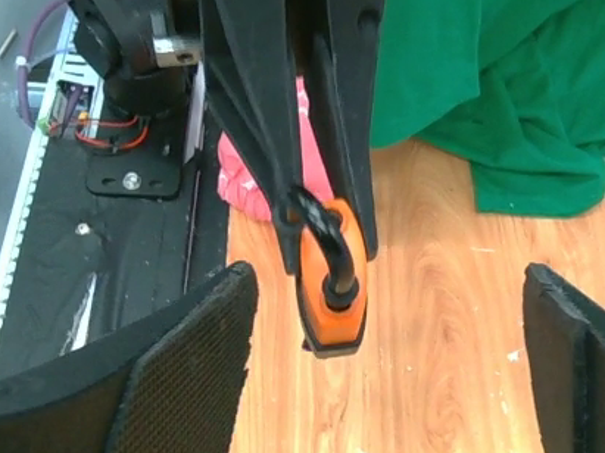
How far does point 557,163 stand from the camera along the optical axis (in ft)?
1.731

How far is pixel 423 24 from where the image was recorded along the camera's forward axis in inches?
14.40

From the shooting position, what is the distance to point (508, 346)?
0.492m

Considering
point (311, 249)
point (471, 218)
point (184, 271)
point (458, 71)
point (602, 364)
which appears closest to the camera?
point (602, 364)

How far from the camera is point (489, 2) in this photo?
0.462 m

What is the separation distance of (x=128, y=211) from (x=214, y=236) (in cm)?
6.7

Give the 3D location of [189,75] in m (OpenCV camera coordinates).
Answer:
(-0.095, -0.131, 0.567)

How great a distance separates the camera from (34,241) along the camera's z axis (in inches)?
20.06

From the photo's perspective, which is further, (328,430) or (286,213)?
(328,430)

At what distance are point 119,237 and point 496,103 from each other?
1.109ft

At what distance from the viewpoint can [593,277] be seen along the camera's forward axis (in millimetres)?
523

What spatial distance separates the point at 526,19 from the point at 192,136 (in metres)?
0.298

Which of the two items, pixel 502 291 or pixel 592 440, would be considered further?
pixel 502 291

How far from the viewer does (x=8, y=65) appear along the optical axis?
58.1 centimetres

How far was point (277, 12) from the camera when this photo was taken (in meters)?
0.178

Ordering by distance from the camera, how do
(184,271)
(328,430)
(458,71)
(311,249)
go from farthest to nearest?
(184,271) > (328,430) > (458,71) > (311,249)

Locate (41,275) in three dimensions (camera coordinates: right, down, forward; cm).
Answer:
(-18.4, 3.5, 49.8)

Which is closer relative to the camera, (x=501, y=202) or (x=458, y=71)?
(x=458, y=71)

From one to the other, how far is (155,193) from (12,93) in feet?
0.508

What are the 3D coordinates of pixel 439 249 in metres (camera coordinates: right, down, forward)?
(0.117, 0.019, 0.528)

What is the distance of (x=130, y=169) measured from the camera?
53.7cm

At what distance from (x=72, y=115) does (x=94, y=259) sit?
13.5cm

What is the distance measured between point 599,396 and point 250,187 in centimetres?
42.4
